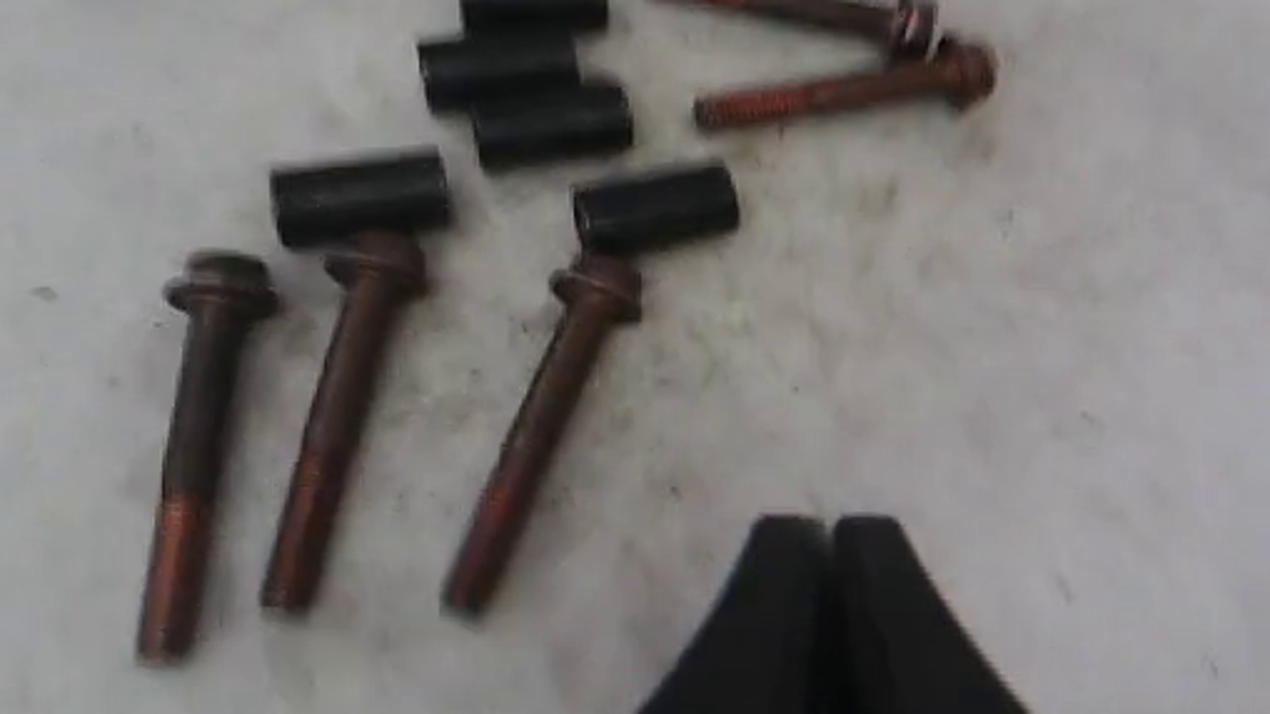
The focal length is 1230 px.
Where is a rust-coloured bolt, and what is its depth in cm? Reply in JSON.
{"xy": [602, 288], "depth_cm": 24.1}
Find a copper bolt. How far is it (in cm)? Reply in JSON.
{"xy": [961, 76], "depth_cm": 28.6}
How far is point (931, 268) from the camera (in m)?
0.27
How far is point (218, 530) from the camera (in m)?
0.22
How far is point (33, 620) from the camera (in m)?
0.21
